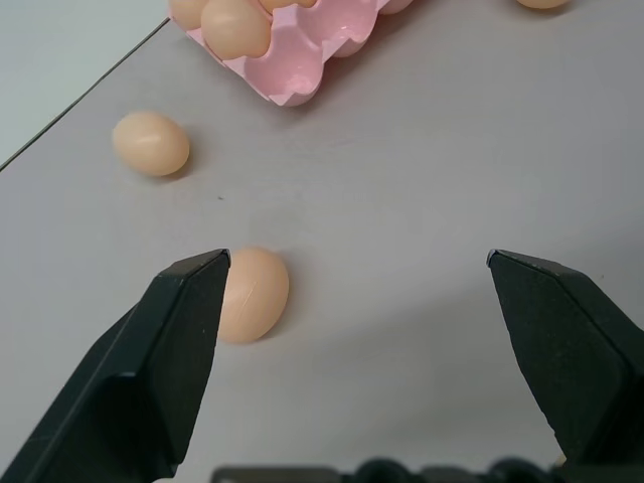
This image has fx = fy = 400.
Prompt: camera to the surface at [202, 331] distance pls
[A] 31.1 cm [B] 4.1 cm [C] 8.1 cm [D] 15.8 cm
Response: [C] 8.1 cm

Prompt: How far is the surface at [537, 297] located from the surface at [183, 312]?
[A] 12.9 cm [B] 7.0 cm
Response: [B] 7.0 cm

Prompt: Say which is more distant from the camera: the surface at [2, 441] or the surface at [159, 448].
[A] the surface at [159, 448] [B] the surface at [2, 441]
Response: [B] the surface at [2, 441]

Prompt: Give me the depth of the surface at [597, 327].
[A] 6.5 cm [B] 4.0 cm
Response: [A] 6.5 cm

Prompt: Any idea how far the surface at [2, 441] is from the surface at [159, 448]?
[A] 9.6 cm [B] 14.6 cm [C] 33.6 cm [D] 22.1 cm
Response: [D] 22.1 cm

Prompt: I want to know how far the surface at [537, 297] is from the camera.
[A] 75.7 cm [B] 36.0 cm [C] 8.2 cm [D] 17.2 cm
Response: [C] 8.2 cm

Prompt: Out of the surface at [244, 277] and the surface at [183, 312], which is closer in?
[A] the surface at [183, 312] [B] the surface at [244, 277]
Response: [A] the surface at [183, 312]

